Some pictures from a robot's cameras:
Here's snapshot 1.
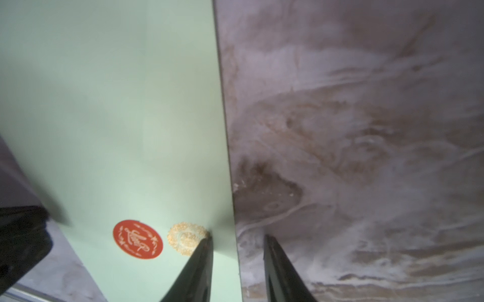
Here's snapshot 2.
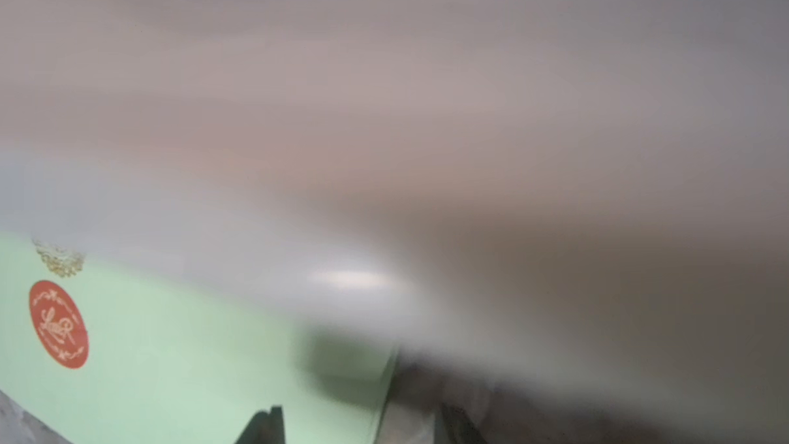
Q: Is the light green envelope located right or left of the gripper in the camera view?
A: Left.
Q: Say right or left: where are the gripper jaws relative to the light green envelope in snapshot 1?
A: Right.
